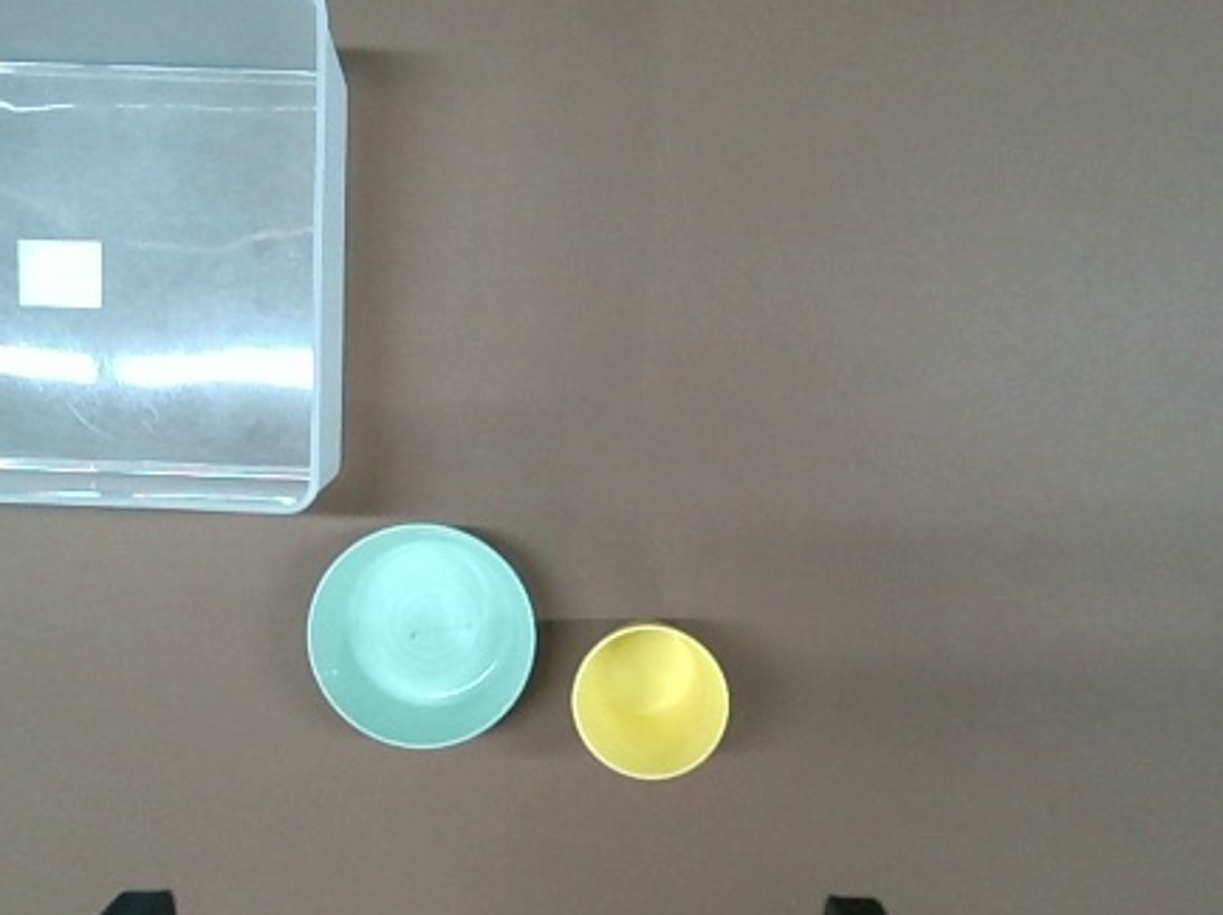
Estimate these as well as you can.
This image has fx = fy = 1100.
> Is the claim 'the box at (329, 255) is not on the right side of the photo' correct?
yes
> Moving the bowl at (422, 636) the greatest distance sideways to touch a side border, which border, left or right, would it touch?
right
